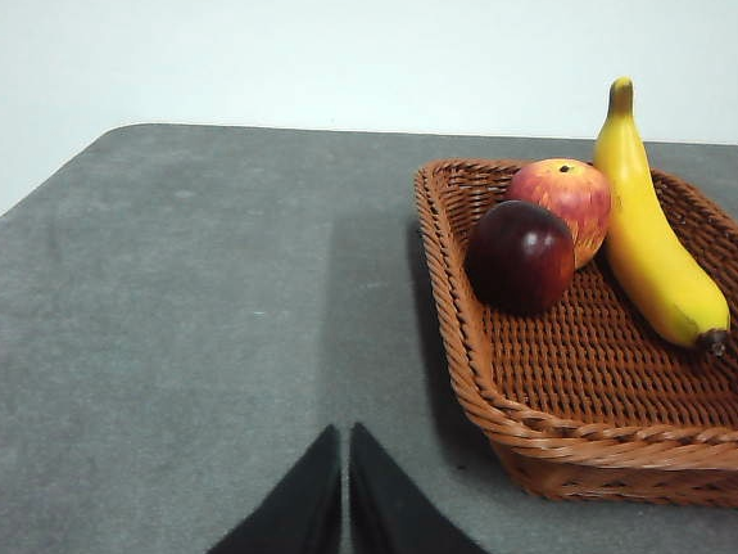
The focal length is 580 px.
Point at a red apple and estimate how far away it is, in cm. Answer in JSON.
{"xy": [564, 201], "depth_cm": 36.3}
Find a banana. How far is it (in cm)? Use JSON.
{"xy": [652, 237], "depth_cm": 36.1}
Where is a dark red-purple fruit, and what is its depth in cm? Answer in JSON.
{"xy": [523, 255], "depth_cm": 32.7}
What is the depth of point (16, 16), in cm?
62.2
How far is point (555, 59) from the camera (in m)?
0.651
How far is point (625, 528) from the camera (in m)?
0.243
